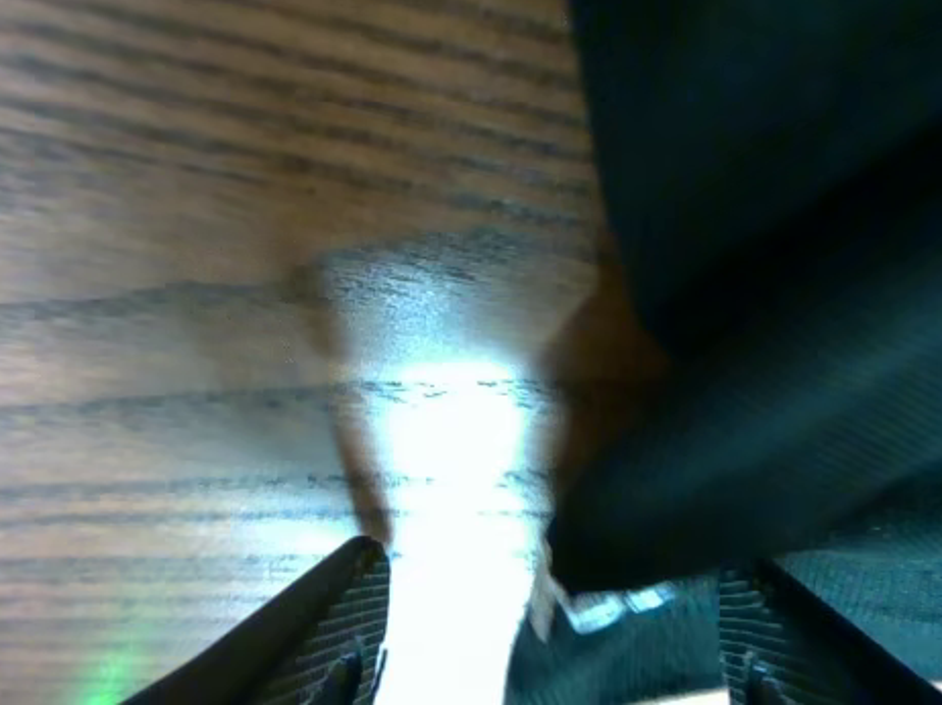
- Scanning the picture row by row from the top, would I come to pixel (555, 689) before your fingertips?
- No.
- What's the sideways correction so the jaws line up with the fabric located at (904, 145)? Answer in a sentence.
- Seen from the wrist camera, the fabric located at (904, 145) is offset from the fingertips by 3.4 centimetres right.
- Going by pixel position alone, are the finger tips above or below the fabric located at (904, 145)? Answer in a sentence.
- In the photo, the finger tips are below the fabric located at (904, 145).
